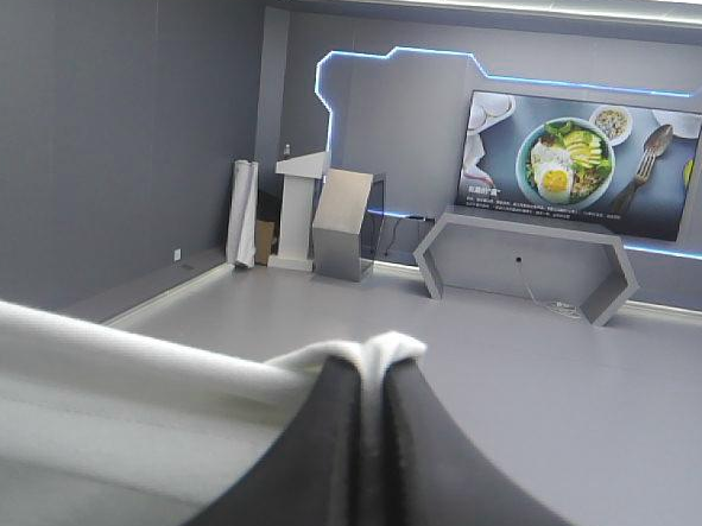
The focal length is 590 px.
Roughly how far is the spot at column 404, row 418 from the spot at column 239, row 515 in the actual scene in feet? Number only. 0.1
Is the spot at column 404, row 418 less than 0.16 feet away from where the picture was taken? Reply YES or NO. NO
How far is the spot at column 431, row 62 from me, looking through this camera in feet? Number only. 16.6
depth check: the spot at column 473, row 37 vs the spot at column 239, row 515, which is farther spot at column 473, row 37
How do the spot at column 368, row 71 and the spot at column 443, row 425 compare, which is closer to the camera? spot at column 443, row 425
How far away does the spot at column 454, row 92 sit from the point where this was shot in feet? Number only. 16.7
